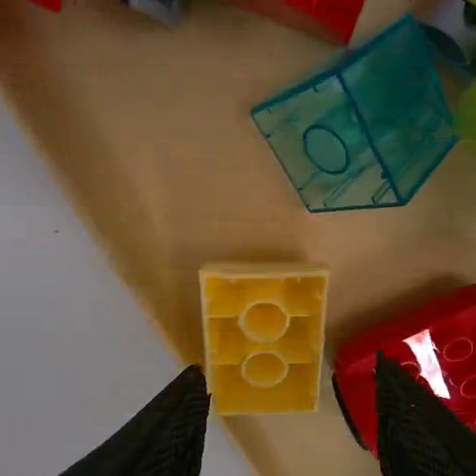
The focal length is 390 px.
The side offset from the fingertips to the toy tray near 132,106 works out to 4.2 cm to the left.
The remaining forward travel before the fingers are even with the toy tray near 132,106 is 3.8 cm.
